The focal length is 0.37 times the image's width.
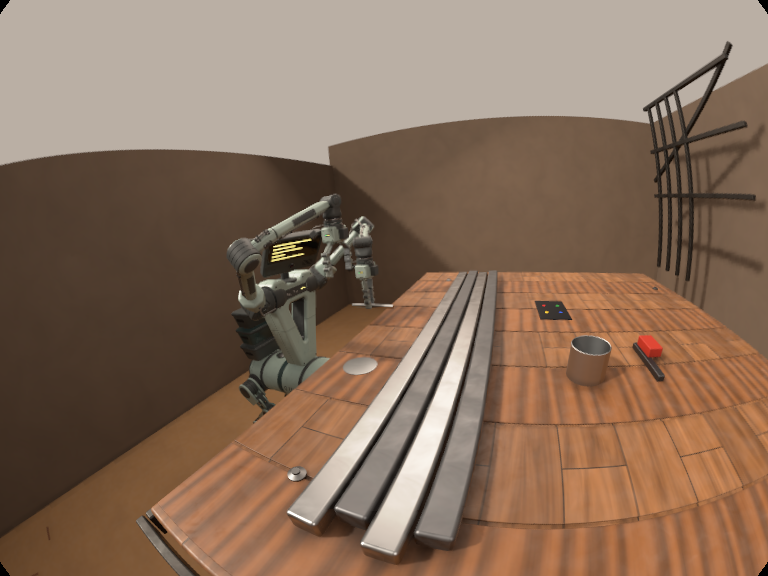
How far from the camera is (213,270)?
2053mm

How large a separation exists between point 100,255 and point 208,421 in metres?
1.372

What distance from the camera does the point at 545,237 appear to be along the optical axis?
9.405ft

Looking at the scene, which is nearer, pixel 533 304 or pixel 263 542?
pixel 263 542

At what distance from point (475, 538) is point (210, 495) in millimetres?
440

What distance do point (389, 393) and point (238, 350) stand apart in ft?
7.145

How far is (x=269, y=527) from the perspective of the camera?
0.300 meters

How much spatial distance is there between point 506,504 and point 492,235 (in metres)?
3.144

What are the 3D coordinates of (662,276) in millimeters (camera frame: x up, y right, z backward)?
(136, 3294, -2211)

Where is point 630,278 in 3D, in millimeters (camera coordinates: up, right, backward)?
(57, 1487, -1263)

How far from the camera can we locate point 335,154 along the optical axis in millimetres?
3578

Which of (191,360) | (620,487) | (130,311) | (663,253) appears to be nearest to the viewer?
(620,487)

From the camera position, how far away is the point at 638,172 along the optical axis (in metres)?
2.159

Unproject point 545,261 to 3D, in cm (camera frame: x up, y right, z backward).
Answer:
(30.8, 188.0, -293.7)

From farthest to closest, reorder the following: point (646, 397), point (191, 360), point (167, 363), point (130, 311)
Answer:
point (191, 360) > point (167, 363) > point (130, 311) > point (646, 397)

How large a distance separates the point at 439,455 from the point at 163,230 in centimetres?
218.2

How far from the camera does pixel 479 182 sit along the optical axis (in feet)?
9.840

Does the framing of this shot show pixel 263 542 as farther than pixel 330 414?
No

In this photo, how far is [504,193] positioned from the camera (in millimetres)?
2923

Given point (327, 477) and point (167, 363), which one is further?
point (167, 363)

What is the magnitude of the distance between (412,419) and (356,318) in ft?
10.039

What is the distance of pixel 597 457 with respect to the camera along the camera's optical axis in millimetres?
337

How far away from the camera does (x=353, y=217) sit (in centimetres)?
373.7
